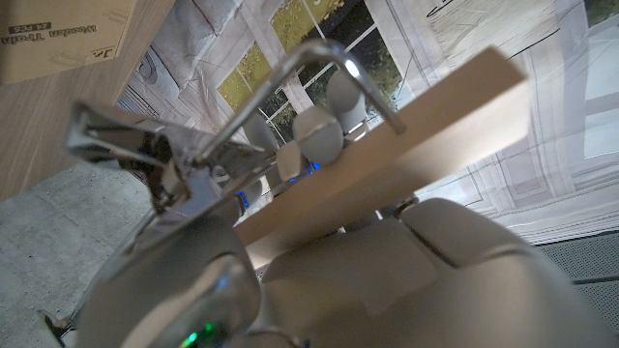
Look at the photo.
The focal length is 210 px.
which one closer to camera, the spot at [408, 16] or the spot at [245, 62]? spot at [408, 16]
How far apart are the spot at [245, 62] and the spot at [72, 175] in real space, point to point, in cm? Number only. 77.9
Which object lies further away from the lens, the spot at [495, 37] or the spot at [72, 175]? spot at [72, 175]
